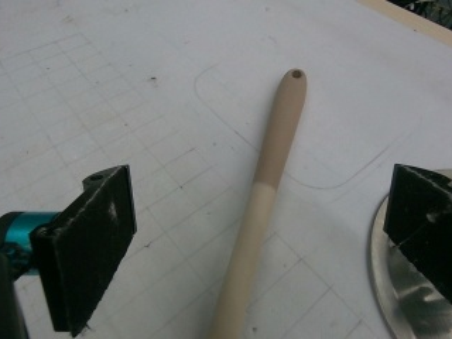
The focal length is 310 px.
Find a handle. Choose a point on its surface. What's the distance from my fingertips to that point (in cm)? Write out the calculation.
Where the fingertips would meet: pixel (251, 186), depth ≈ 11.2 cm
Handle: pixel (236, 288), depth ≈ 14.0 cm
Forward = object depth − fingertip depth = 14.0 − 11.2 = 2.8 cm
Right of the fingertips ≈ -0.5 cm
Down from the fingertips ≈ 4.8 cm
Straight-line distance = √(forward² + right² + down²) = √(2.8² + (-0.5)² + 4.8²) = 5.6 cm
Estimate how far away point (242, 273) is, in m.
0.144
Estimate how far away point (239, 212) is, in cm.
18.1
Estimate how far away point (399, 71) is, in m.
0.266
